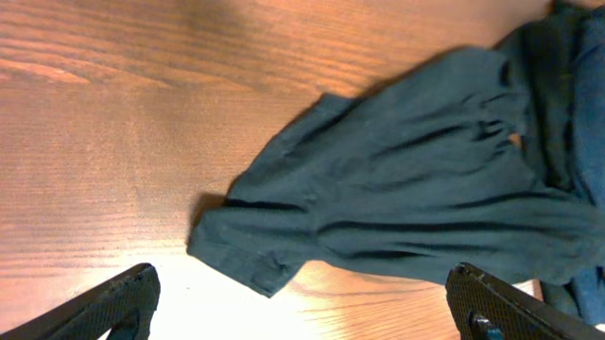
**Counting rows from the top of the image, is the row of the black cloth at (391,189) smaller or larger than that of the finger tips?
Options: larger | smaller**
smaller

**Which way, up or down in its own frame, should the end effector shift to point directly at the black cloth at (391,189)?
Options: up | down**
down

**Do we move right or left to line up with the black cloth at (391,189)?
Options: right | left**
right

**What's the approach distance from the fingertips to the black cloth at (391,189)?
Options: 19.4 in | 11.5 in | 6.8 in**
11.5 in

